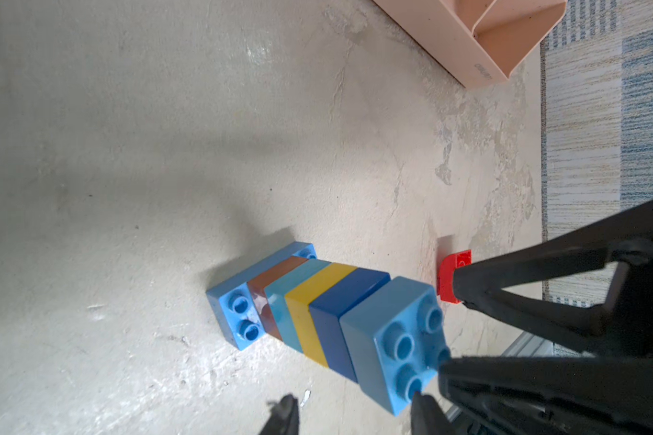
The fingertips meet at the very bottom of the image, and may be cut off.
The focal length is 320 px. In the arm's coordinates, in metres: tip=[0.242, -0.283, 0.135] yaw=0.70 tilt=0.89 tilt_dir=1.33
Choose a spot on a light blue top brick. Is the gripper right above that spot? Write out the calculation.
Light blue top brick: at (392, 343)
Going straight down, the gripper lands at: (214, 330)
Offset right in the image ≈ 0.011 m
Offset up in the image ≈ 0.017 m (measured parallel to the ground, though from here the point appears below the landing spot)
Image right, in the arm's axes = (cos(yaw), sin(yaw)) = (cos(0.70), sin(0.70)) = (0.765, 0.644)
Image up, in the arm's axes = (-sin(yaw), cos(yaw)) = (-0.644, 0.765)
Move = offset right × image right + offset up × image up = 0.011 × (0.765, 0.644) + 0.017 × (-0.644, 0.765) = (-0.003, 0.020) m
Target = tip + move = (0.242, -0.283) + (-0.003, 0.020) = (0.239, -0.263) m
Distance to move = √((-0.003)² + 0.020²) = 0.02022 m
Lined up (within 0.02 m)? 0.02022 ≥ 0.02, so no
